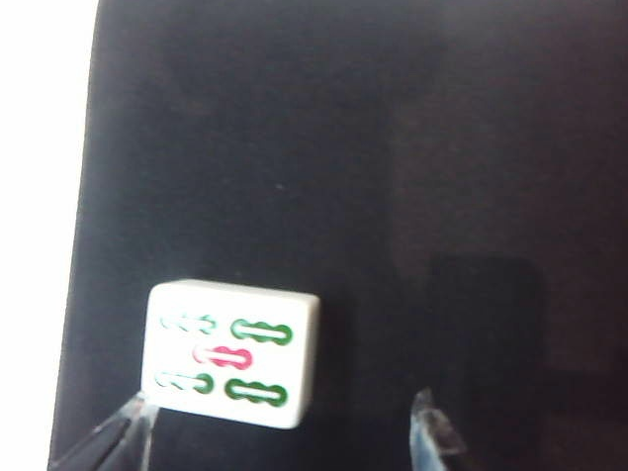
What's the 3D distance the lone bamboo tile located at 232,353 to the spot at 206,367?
Approx. 0.3 in.
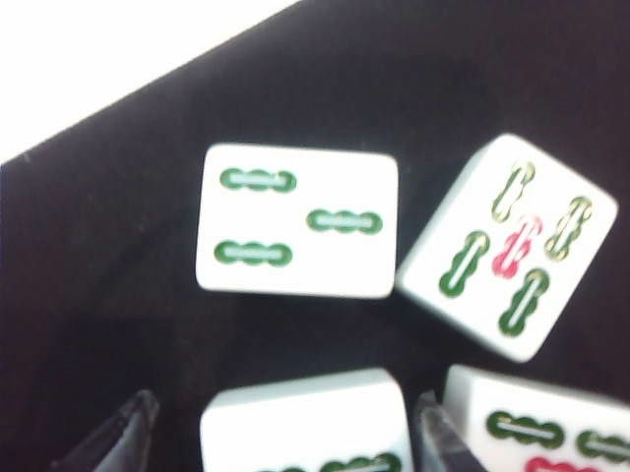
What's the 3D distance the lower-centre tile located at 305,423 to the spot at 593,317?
Approx. 3.3 in.
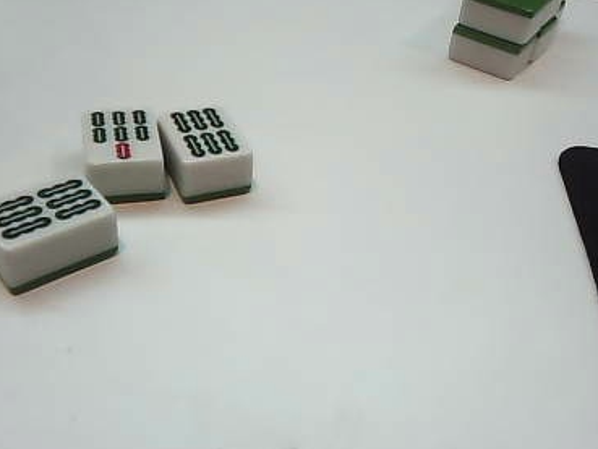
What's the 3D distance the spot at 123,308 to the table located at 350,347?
Approx. 3.4 in.
